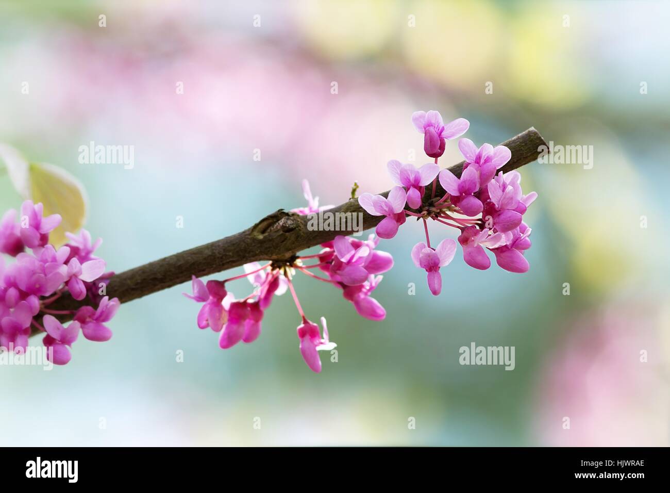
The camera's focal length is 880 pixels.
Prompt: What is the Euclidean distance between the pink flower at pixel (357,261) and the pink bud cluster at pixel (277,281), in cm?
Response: 2 centimetres

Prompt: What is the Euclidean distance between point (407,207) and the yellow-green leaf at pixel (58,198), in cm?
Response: 10 centimetres

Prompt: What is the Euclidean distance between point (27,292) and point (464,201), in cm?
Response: 9 centimetres

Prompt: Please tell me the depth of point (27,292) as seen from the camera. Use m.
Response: 0.18 metres

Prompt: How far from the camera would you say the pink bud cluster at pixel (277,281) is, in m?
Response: 0.20 metres

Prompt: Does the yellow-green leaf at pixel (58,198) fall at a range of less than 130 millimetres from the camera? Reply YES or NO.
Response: NO

